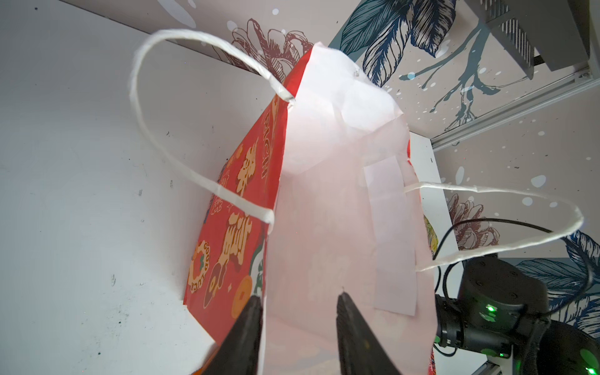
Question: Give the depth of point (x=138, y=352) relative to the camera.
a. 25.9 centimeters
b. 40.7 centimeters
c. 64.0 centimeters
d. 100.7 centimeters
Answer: a

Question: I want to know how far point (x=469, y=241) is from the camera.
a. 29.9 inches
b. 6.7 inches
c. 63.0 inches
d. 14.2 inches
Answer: a

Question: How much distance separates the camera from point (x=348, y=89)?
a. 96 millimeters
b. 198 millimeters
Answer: b

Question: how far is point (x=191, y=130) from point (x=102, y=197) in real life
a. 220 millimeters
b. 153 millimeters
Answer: b

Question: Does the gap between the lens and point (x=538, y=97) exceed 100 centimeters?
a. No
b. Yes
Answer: a

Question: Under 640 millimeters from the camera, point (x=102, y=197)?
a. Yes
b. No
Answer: a

